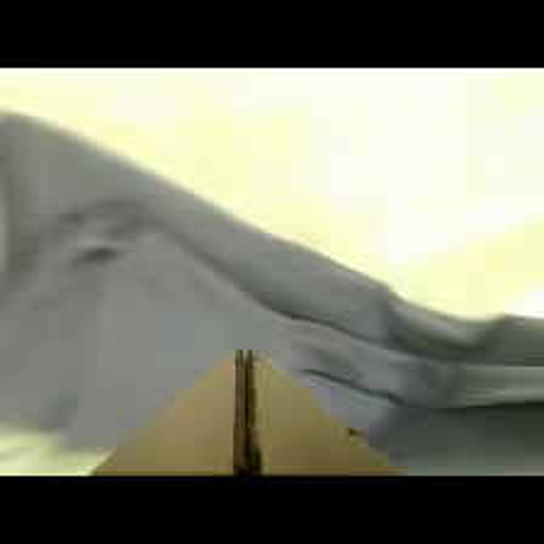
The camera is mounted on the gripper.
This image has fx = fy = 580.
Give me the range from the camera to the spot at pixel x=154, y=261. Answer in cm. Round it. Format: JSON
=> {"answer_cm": 41}
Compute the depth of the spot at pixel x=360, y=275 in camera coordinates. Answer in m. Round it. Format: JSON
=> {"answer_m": 0.52}
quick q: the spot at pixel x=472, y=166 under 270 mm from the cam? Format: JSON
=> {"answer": false}
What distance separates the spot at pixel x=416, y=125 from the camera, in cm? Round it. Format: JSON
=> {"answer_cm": 55}
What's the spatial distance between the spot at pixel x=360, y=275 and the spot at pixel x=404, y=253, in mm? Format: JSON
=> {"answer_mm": 67}
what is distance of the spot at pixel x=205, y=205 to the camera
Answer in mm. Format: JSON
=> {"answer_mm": 424}
